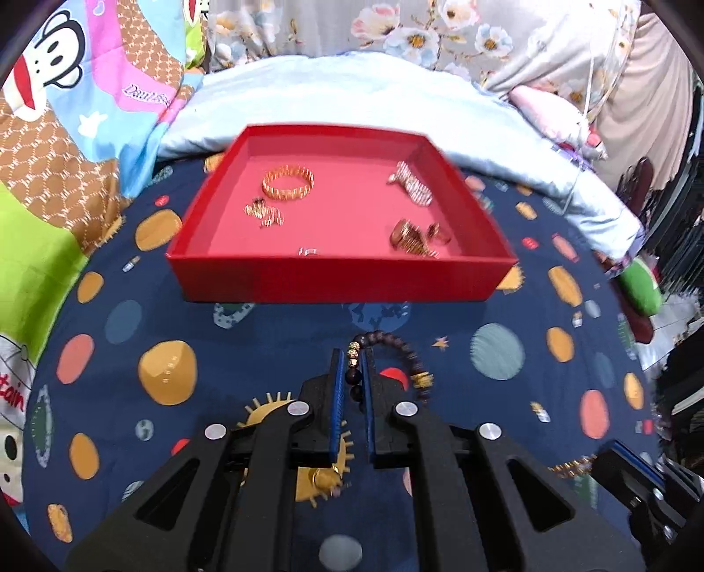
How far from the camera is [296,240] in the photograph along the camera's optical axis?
0.748 feet

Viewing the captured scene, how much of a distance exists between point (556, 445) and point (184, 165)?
1.712 feet

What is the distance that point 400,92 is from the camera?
553mm

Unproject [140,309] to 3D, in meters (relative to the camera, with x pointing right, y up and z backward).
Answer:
(-0.167, -0.019, -0.164)

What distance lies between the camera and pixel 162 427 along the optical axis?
118 mm

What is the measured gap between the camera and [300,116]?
34.7 centimetres

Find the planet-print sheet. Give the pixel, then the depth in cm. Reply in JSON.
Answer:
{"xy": [131, 334], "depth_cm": 15.1}

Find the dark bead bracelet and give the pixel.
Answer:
[398,343]

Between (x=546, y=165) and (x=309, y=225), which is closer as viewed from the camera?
(x=309, y=225)

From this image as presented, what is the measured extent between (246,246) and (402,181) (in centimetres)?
19.2

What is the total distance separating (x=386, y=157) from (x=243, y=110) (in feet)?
0.833

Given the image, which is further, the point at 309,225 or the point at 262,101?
the point at 262,101

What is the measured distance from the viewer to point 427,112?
460mm

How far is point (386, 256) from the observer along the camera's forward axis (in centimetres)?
15.7

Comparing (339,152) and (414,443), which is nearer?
(414,443)

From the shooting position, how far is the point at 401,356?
6.83 inches

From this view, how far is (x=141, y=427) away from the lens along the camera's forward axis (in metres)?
0.114

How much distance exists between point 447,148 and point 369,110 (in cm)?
15.9

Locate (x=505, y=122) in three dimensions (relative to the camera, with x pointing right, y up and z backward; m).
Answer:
(0.477, 0.508, -0.630)

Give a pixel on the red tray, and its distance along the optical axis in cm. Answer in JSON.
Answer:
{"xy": [334, 281], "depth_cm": 17.1}
